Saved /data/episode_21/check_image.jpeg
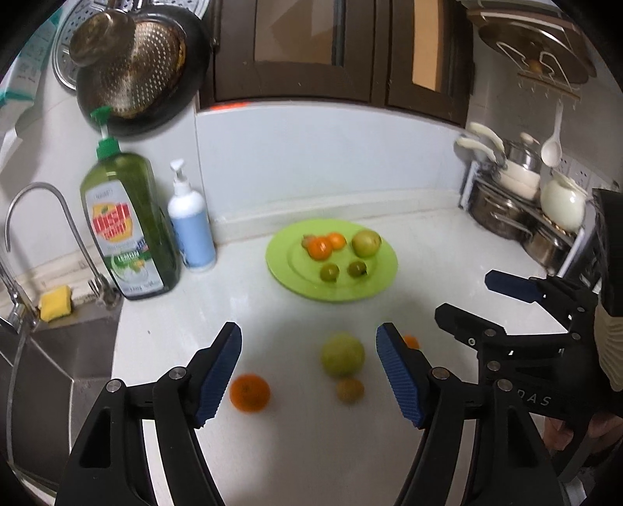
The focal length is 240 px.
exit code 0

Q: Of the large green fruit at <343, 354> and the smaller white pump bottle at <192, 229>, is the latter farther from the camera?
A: yep
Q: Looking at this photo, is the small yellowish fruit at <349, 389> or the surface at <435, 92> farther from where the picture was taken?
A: surface at <435, 92>
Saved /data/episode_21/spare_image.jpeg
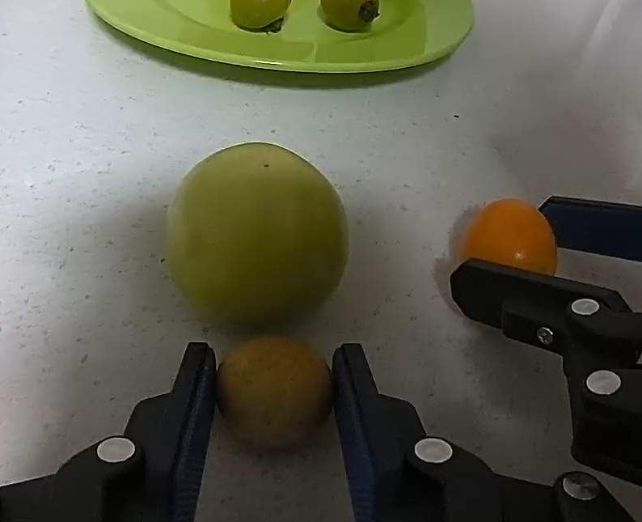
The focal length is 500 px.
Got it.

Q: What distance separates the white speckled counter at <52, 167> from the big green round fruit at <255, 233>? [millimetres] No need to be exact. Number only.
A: 99
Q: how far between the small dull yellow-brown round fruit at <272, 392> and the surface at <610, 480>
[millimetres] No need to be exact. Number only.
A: 116
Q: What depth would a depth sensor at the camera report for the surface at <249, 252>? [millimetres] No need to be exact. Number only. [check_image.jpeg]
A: 425
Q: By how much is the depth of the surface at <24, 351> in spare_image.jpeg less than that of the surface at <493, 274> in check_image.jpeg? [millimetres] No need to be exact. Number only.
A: 43
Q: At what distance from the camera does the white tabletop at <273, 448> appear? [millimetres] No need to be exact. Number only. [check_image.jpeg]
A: 181
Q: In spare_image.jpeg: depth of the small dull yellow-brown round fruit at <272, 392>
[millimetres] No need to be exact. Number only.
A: 106
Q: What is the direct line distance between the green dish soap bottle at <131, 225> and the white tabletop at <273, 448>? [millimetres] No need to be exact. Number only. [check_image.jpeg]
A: 307
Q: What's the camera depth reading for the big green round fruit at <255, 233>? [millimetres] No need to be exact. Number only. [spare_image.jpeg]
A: 109
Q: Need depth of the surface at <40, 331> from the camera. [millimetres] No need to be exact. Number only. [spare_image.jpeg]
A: 125
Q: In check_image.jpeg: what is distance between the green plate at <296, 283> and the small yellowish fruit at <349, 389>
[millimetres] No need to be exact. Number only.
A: 172
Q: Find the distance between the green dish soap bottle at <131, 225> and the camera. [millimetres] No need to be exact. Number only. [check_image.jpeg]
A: 244
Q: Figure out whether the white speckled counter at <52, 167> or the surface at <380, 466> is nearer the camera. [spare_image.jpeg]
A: surface at <380, 466>
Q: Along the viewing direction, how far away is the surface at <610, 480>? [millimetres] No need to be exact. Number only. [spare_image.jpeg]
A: 130
